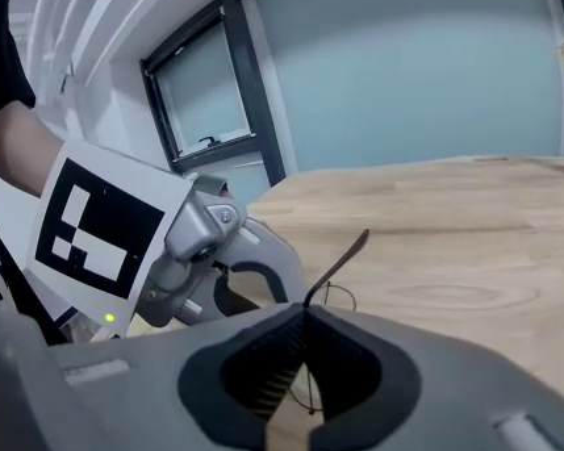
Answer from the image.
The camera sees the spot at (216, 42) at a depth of 91 cm.
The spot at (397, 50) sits 61 cm from the camera.
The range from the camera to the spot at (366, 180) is 48 cm.
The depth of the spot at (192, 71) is 109 cm.
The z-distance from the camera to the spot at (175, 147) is 147 cm.
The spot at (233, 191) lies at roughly 144 cm from the camera.
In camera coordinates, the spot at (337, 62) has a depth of 75 cm.
